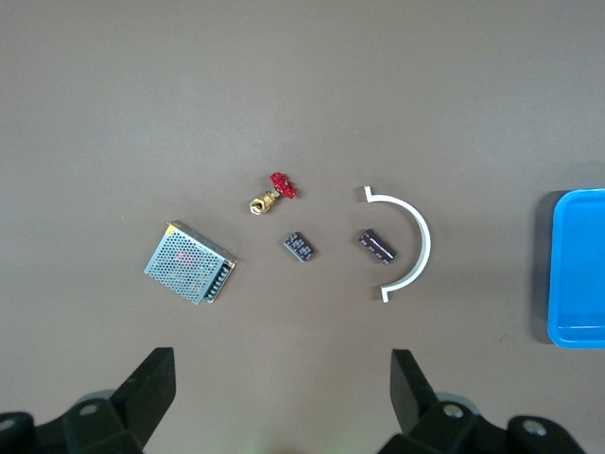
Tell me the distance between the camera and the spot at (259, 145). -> 24.3in
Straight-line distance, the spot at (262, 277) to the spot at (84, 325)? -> 14.0in
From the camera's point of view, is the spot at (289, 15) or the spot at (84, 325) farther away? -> the spot at (84, 325)
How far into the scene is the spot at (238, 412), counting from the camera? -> 27.4in
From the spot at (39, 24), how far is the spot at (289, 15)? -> 16.6in
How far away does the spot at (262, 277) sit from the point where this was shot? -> 25.7in
